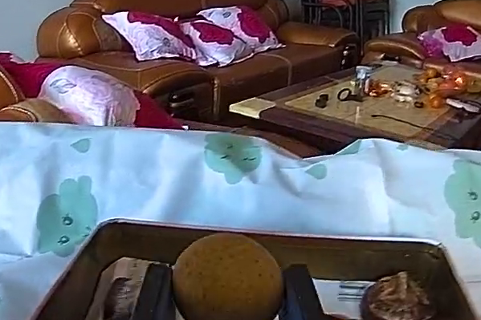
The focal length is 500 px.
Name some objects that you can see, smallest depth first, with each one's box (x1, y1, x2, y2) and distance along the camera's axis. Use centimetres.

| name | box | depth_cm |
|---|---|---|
| pink floral pillow | [39, 65, 138, 127] | 136.9 |
| pink floral pillow | [102, 10, 198, 62] | 242.9 |
| pink floral pillow | [181, 18, 254, 67] | 270.4 |
| pink floral pillow | [198, 6, 283, 53] | 311.2 |

